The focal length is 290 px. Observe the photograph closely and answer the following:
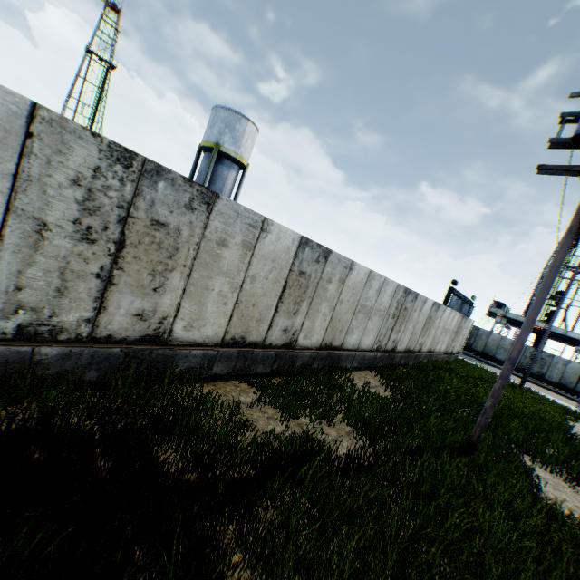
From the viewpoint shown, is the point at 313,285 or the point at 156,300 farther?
the point at 313,285

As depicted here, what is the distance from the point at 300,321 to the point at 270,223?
2967mm

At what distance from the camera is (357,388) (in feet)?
31.2

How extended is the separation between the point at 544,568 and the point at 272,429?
4.13m

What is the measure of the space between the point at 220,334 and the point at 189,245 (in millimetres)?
2089

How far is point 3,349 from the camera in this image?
379 cm

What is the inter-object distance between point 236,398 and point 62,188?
4717 millimetres

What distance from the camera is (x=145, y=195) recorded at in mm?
4375

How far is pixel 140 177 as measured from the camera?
14.0ft

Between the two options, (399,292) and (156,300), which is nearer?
(156,300)

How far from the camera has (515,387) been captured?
63.6ft

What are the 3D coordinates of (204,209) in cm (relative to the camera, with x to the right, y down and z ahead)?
(-150, -140, 507)

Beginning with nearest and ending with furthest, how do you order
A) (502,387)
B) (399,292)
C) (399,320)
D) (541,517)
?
(541,517) < (502,387) < (399,292) < (399,320)

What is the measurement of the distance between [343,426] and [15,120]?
7472 millimetres

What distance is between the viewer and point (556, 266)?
6664 mm

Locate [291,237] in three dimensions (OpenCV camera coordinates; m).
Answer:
(0.03, -1.21, 6.71)

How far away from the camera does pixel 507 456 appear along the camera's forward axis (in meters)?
7.73

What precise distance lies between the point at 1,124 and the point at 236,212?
3.19m

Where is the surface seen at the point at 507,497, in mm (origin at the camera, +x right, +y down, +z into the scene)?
(4149, 3975, 5543)

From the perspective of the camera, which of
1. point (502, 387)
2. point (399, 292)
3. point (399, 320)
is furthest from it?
point (399, 320)

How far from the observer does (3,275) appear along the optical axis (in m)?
3.59

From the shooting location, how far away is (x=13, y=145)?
330 centimetres
